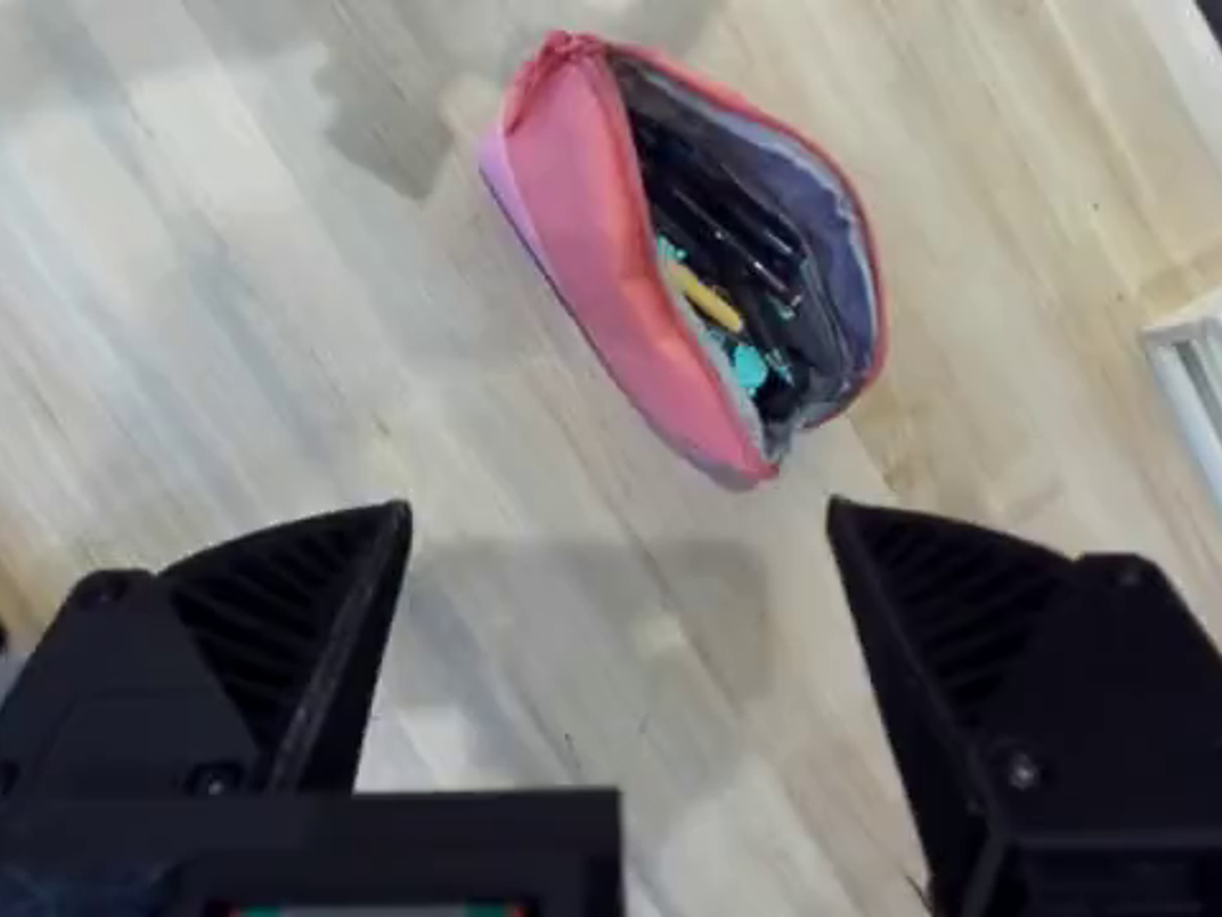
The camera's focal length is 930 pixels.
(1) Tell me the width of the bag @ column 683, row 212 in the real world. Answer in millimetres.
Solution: About 131 millimetres
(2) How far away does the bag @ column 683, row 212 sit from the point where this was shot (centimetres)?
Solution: About 46.2 centimetres
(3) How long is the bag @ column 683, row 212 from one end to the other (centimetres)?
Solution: About 21.7 centimetres
